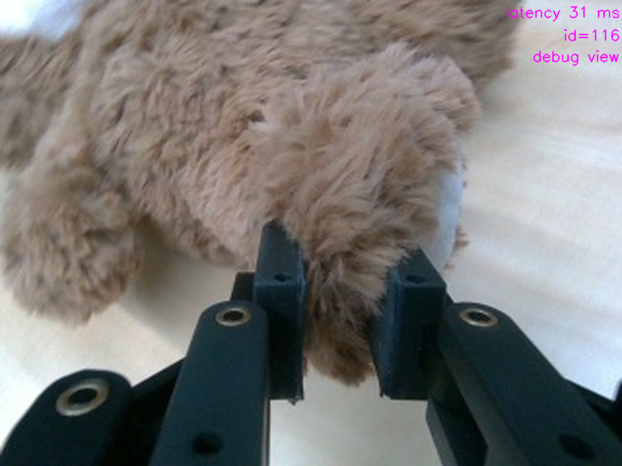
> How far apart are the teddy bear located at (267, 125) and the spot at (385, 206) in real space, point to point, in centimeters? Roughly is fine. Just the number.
4
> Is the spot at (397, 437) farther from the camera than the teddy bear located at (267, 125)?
yep
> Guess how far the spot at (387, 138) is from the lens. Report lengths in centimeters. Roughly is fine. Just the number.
10
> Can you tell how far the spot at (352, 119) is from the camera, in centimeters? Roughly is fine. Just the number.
10
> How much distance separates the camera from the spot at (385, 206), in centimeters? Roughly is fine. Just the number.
9
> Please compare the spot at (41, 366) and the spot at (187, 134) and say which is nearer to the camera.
spot at (187, 134)
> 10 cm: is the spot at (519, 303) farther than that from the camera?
yep
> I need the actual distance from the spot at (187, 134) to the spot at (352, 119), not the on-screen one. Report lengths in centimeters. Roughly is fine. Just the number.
7
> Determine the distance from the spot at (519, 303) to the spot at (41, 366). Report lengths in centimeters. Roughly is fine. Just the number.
22
